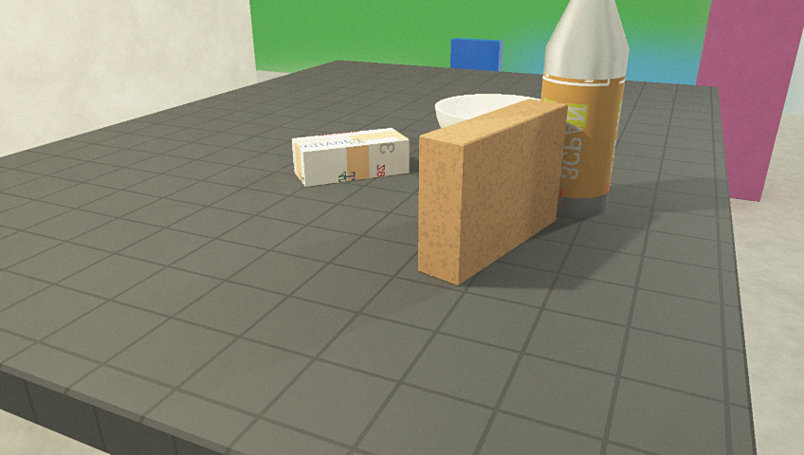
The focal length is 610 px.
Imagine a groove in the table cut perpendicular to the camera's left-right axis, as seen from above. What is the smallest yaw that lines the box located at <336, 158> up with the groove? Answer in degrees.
68
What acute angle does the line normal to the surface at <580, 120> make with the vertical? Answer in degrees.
90
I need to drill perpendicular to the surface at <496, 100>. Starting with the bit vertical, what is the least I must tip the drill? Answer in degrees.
79
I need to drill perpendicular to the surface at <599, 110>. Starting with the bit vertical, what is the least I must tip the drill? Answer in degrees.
90
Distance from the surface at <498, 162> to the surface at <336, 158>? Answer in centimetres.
18.4
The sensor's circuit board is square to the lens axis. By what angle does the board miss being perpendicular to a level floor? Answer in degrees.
24
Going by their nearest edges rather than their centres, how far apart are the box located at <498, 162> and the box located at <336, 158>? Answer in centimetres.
11.6
